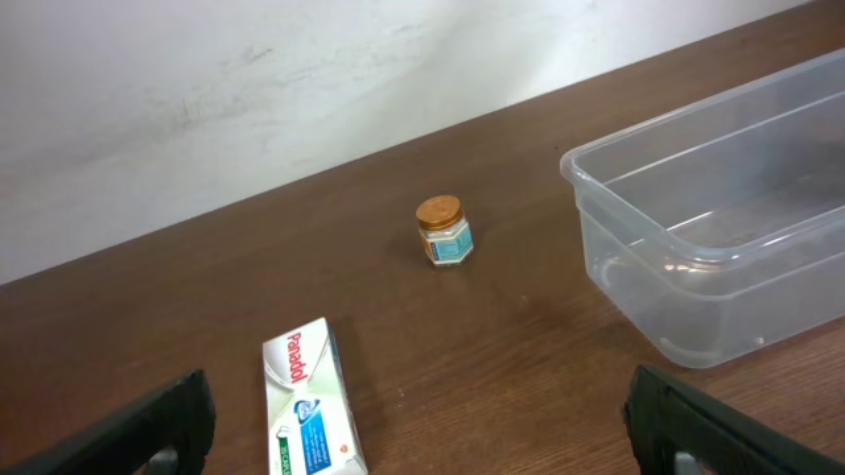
Name the object, the small white carton at pixel (312, 436) or the gold lid, that is farther from the gripper's fingertips.
Answer: the gold lid
Hey, is the box at pixel (710, 185) off to the right of your fingertips? Write 1 for yes and 0 for no.
Answer: 1
If the gripper travels 4 inches the way it's pointing, do its fingertips stop short of the point level with the box at pixel (710, 185)? Write 1 for yes and 0 for no.
Answer: 1
Which way, up or down in the image, would the box at pixel (710, 185) have to slide to end up at the small white carton at pixel (312, 436)?
Answer: down
